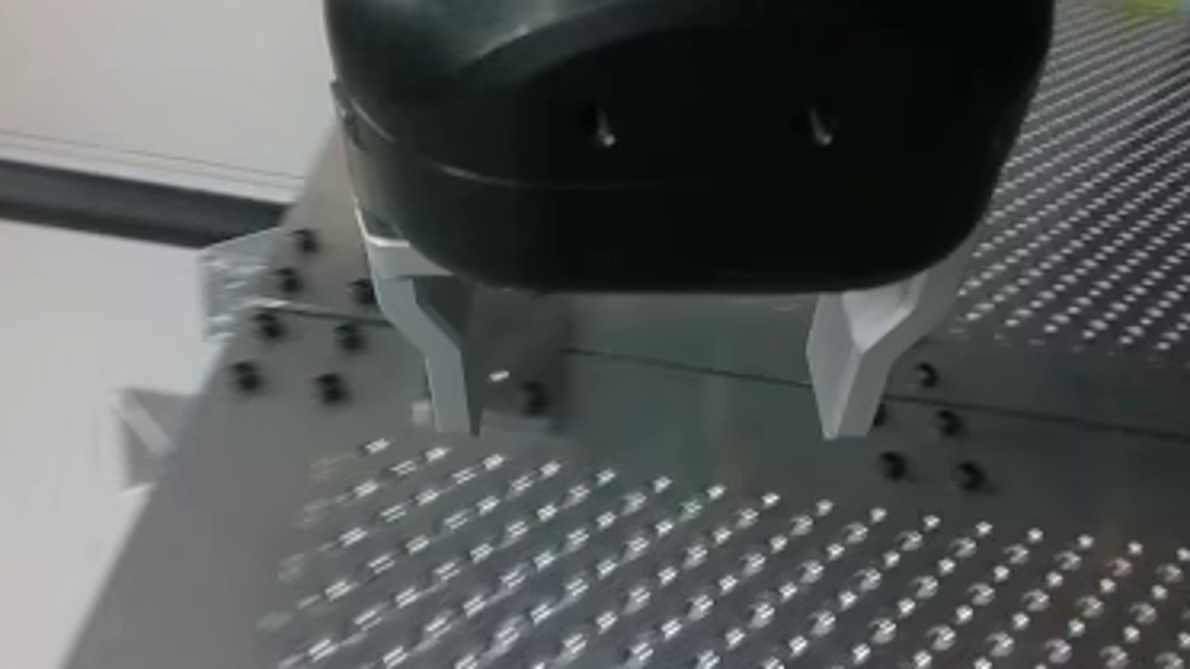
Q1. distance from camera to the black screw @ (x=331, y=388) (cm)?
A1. Somewhere near 35.0 cm.

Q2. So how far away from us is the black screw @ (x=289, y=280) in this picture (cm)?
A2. Roughly 39.3 cm.

